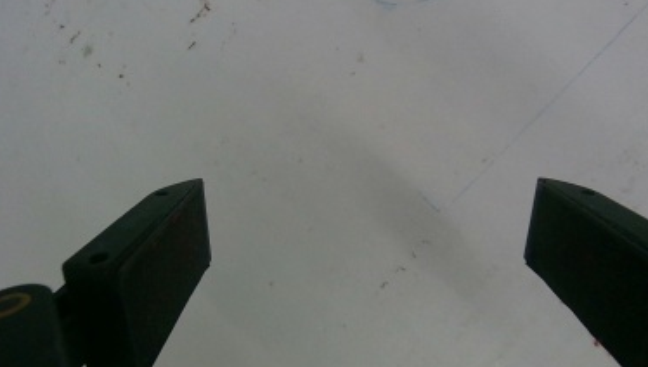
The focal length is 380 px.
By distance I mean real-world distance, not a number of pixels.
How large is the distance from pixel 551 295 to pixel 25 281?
0.274 meters

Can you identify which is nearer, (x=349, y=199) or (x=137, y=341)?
(x=137, y=341)

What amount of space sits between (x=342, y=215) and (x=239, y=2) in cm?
11.8

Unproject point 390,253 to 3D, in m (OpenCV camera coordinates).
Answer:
(0.032, 0.034, 0.183)

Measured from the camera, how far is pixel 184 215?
0.085m

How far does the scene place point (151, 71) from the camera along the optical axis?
195 millimetres

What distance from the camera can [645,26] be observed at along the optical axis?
162 millimetres

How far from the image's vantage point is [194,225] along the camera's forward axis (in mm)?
92

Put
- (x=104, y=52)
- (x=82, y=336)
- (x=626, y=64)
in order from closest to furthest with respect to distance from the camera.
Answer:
(x=82, y=336)
(x=626, y=64)
(x=104, y=52)

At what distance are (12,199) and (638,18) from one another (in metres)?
0.326

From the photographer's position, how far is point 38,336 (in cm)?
5.4

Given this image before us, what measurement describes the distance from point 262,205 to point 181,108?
65 millimetres

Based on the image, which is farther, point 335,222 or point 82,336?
point 335,222

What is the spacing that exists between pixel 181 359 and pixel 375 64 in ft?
0.595

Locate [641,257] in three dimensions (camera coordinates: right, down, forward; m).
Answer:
(0.053, 0.012, 0.061)

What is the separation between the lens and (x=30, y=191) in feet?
0.683

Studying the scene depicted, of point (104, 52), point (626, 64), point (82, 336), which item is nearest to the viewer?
point (82, 336)

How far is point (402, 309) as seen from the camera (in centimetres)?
18.3

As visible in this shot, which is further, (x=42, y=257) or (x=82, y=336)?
(x=42, y=257)

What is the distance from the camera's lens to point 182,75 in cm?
19.3

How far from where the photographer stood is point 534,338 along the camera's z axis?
0.573 ft

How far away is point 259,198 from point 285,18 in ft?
0.296

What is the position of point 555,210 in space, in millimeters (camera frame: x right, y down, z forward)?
(52, 6, 83)
